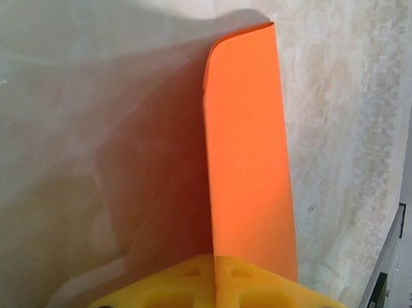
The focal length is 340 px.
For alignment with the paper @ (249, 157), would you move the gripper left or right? Hmm, right.
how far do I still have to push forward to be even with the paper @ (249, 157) The paper @ (249, 157): 3.8 cm.
